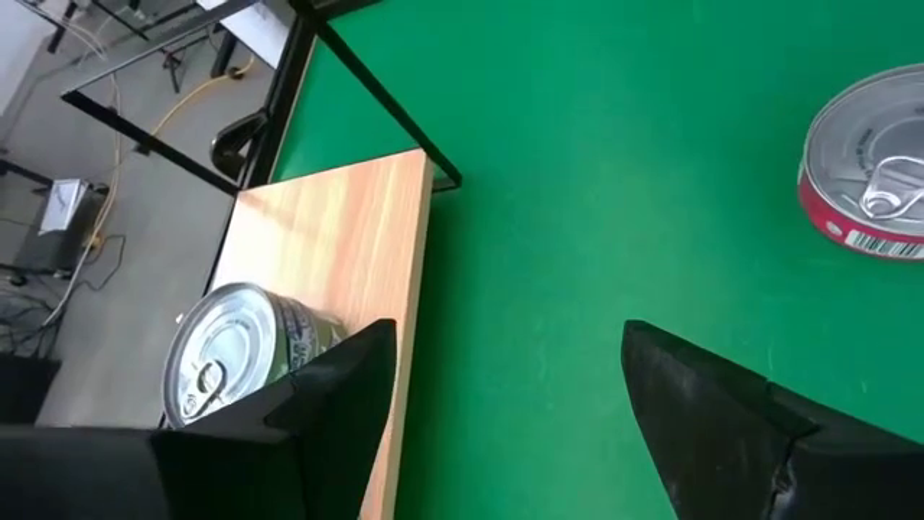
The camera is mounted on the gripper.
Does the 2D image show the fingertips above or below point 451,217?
below

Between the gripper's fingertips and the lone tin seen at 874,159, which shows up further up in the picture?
the lone tin seen at 874,159

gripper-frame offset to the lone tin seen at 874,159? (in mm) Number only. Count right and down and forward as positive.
+171, -29, +113

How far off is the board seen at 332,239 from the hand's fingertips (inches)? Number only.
9.8

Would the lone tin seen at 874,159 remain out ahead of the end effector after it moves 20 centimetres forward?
no

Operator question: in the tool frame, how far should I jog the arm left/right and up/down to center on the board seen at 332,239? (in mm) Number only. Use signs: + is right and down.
-106, +42

